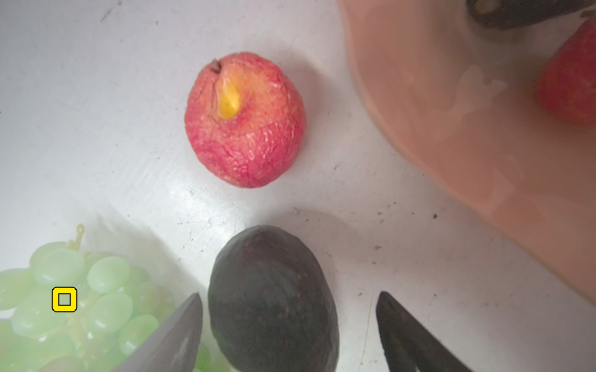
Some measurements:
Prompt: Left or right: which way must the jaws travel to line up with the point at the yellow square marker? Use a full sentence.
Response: The side of the gripper that the point at the yellow square marker is on is the left.

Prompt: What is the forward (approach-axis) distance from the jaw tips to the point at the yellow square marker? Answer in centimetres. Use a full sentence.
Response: In the gripper's forward direction, the gap from the tips to the point at the yellow square marker measures 1.1 centimetres.

